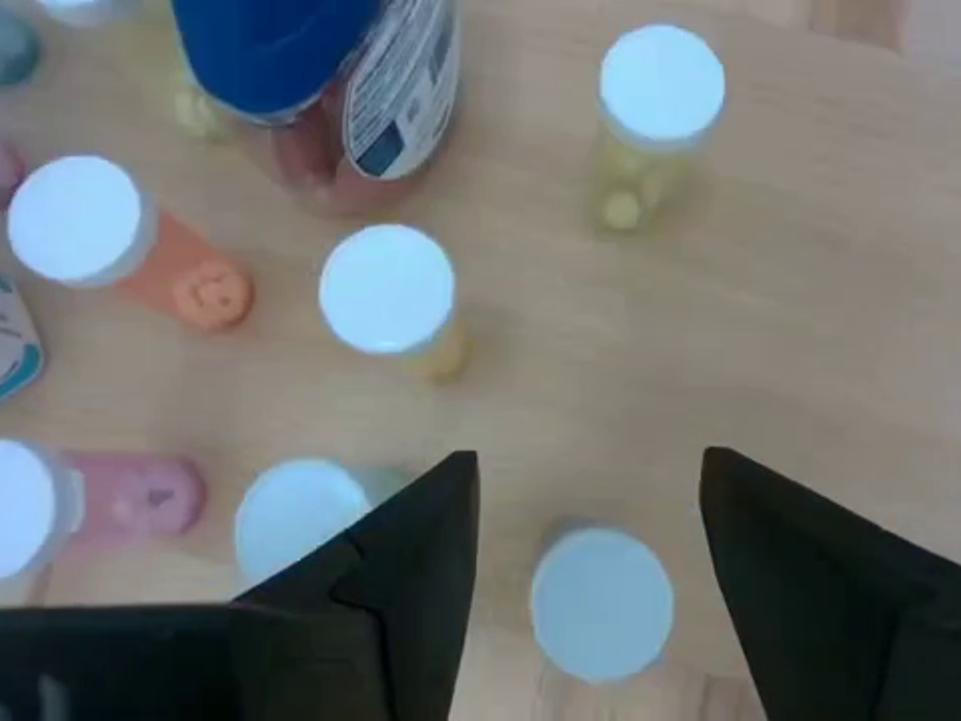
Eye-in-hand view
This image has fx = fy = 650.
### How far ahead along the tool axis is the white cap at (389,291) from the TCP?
About 2.7 centimetres

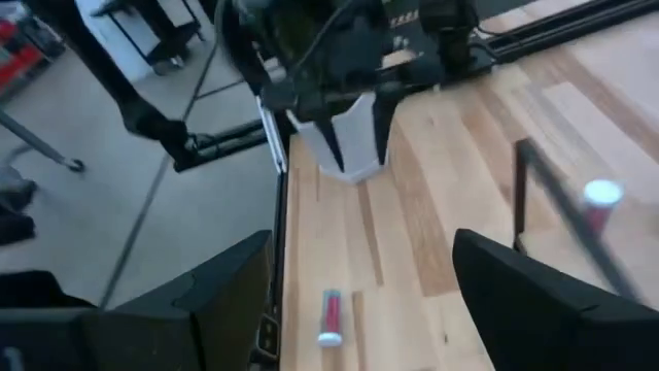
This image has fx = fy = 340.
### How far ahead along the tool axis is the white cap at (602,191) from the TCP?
About 17.9 centimetres

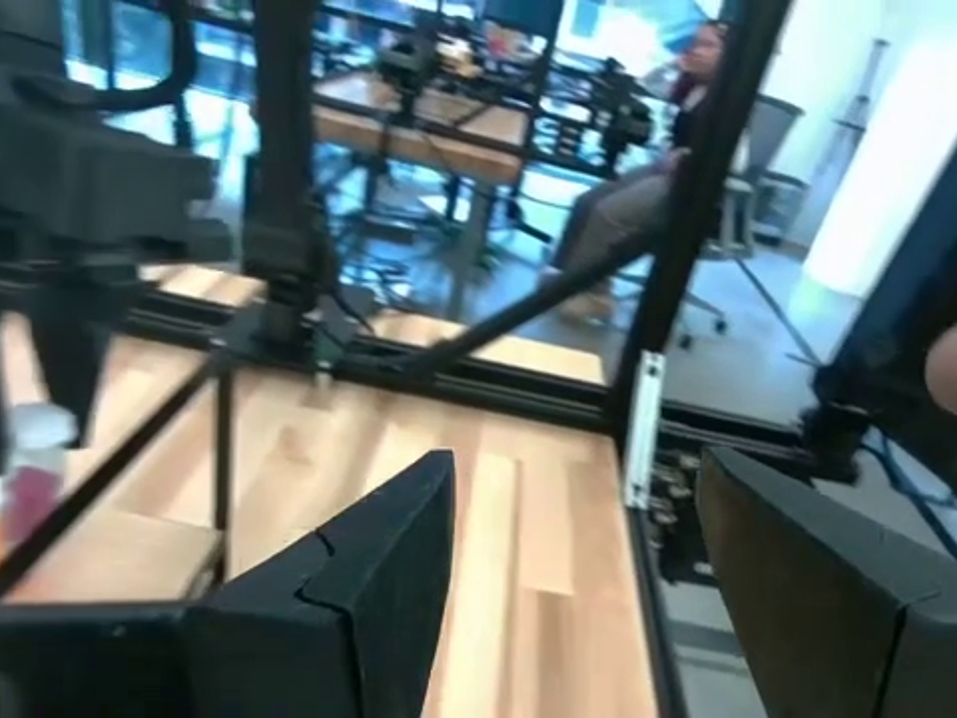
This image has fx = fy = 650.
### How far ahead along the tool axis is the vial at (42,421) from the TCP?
About 13.6 centimetres

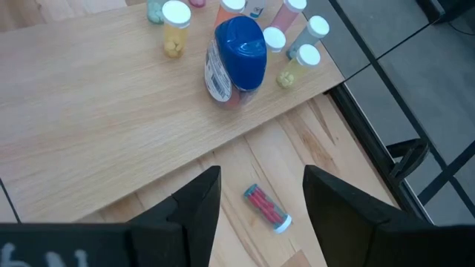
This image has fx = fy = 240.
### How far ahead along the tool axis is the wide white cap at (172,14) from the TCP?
About 15.5 centimetres

